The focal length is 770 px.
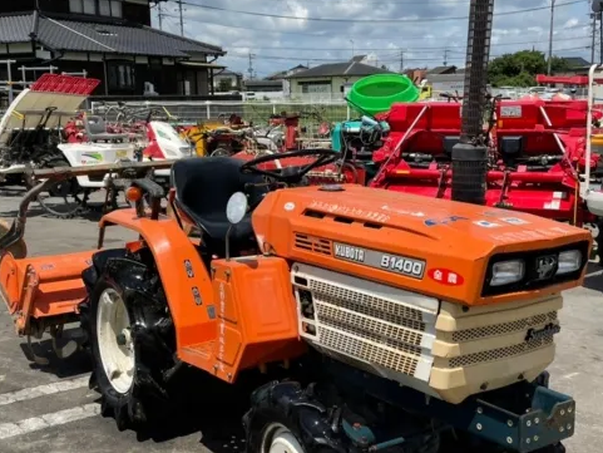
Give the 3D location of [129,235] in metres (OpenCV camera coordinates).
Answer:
(-2.27, 0.12, 10.14)

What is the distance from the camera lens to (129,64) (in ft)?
106

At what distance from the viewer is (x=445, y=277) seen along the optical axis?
96.8 inches

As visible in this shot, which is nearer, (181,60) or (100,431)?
(100,431)

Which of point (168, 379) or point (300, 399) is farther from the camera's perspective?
point (168, 379)

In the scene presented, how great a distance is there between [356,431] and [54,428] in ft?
6.77

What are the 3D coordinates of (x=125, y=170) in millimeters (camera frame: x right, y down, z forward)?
(-2430, -779, 10660)

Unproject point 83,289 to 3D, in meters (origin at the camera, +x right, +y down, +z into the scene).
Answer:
(-1.40, 0.40, 4.91)

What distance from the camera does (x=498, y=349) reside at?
2.64 meters

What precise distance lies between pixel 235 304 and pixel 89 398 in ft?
6.22

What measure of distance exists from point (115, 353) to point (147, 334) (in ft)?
2.32

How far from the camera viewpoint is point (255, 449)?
2922 millimetres

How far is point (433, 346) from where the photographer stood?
8.29 feet

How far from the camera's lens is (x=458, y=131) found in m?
9.47

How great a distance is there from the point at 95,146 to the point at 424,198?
987 centimetres

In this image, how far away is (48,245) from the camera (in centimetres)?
914

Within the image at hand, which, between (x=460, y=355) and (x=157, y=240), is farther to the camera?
(x=157, y=240)

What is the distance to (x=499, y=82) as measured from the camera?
1904 inches

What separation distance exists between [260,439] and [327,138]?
710 inches

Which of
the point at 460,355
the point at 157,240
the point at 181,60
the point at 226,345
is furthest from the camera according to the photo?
the point at 181,60

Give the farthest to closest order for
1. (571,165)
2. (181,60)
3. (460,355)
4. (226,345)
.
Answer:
(181,60), (571,165), (226,345), (460,355)

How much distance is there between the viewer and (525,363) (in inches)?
108

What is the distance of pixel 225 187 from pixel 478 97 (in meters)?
2.60
